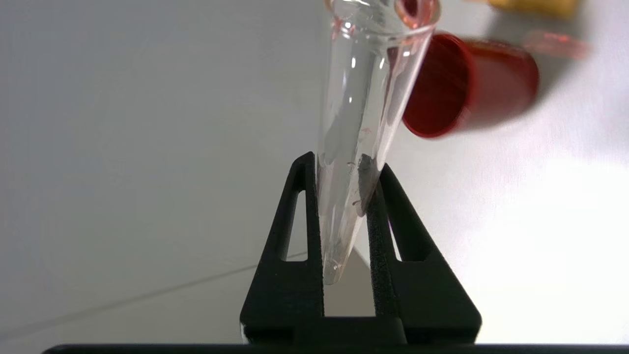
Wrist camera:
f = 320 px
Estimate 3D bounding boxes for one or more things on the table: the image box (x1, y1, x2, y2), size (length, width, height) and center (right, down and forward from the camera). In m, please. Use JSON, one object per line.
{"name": "red cup", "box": [403, 34, 539, 138], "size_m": [0.074, 0.073, 0.089], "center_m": [0.131, -0.077, 0.268]}

